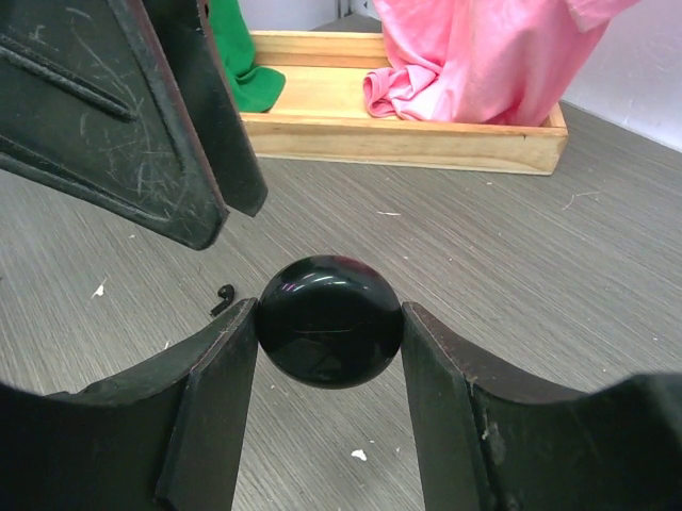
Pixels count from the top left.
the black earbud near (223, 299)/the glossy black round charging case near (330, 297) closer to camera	glossy black round charging case
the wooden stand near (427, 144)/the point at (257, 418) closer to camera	point at (257, 418)
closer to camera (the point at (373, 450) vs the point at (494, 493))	point at (494, 493)
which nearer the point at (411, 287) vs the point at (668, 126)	point at (411, 287)
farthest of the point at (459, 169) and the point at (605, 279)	point at (459, 169)
